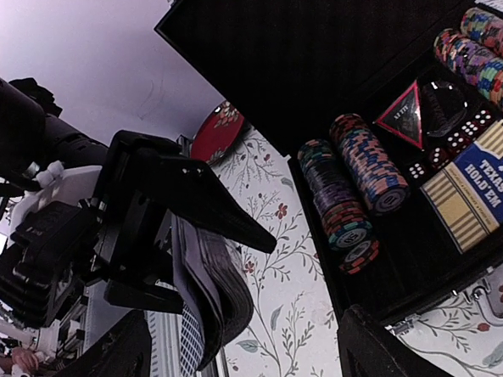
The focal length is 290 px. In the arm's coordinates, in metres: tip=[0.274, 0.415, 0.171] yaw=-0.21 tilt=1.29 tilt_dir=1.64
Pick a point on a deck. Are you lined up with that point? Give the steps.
Deck: at (215, 293)
Going straight down, the gripper lands at: (390, 342)
Error right in the image ~ -0.012 m
Error up in the image ~ 0.015 m
Image right, in the arm's axes = (cos(yaw), sin(yaw)) = (cos(-0.21), sin(-0.21)) = (0.978, -0.208)
Image up, in the arm's axes = (-sin(yaw), cos(yaw)) = (0.208, 0.978)
Move = error right * image right + error up * image up = -0.012 * (0.978, -0.208) + 0.015 * (0.208, 0.978) = (-0.009, 0.017) m
Target = tip + move = (0.274, 0.415) + (-0.009, 0.017) = (0.265, 0.432) m
Distance to move = sqrt((-0.009)**2 + 0.017**2) = 0.019 m
Lined up (within 0.02 m)? 0.019 < 0.02, so yes
